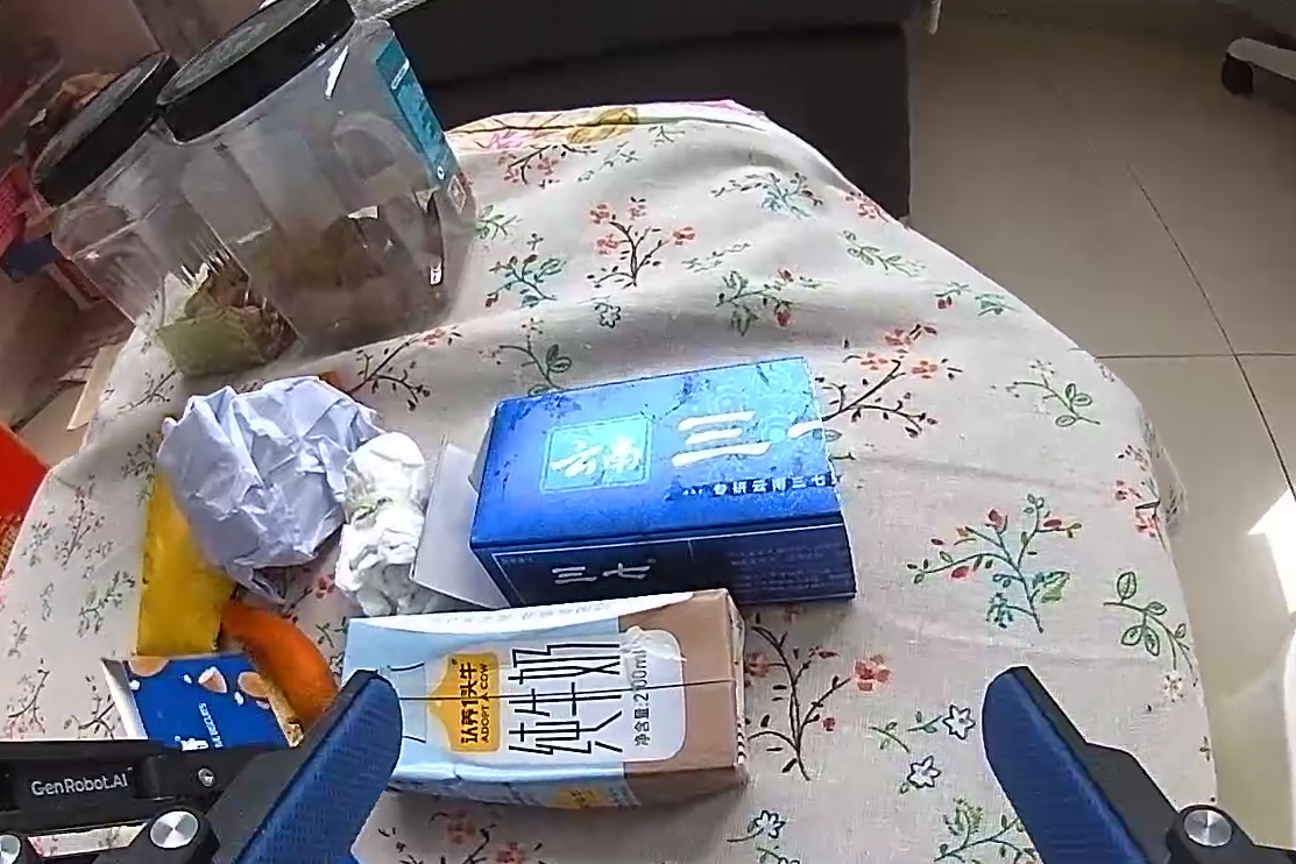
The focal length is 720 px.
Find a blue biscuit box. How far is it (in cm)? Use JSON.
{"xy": [685, 479], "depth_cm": 19.5}
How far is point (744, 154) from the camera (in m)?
0.332
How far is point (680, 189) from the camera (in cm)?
32.4
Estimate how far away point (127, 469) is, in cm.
30.6
